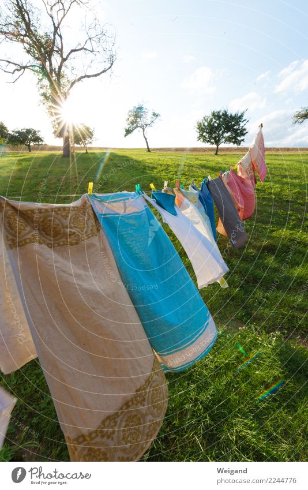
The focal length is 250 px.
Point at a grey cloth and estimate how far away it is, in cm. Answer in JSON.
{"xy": [228, 212], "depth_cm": 219.8}
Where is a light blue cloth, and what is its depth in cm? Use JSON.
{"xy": [155, 280], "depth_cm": 117.5}
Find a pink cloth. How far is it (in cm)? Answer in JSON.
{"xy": [254, 160], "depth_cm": 265.3}
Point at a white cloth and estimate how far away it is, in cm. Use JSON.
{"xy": [194, 247], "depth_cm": 147.3}
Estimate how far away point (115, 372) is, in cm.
99.1
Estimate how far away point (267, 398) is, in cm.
137.9
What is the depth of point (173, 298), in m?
1.186
